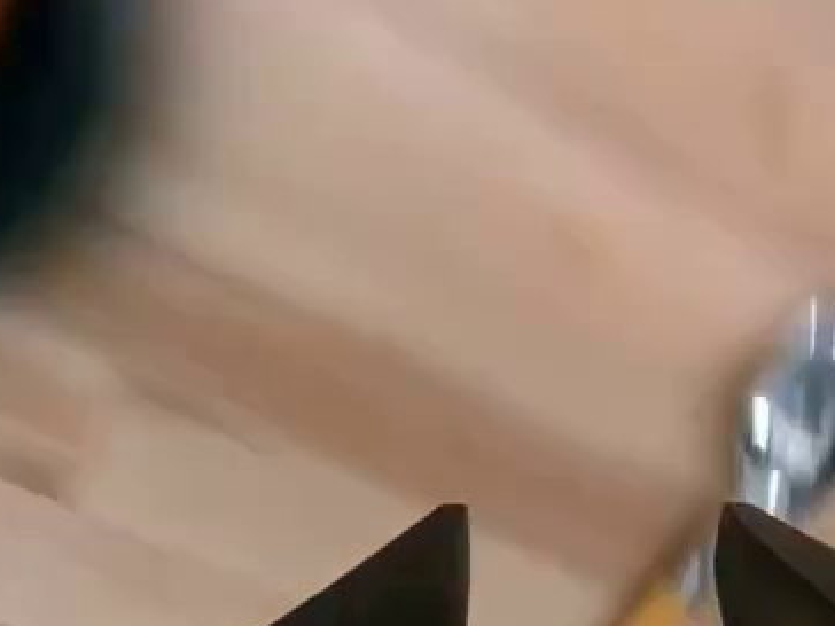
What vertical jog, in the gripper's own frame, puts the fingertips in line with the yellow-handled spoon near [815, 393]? 2.1 centimetres down
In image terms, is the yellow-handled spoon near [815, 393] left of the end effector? No
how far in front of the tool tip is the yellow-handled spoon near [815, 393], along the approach About 12.2 centimetres
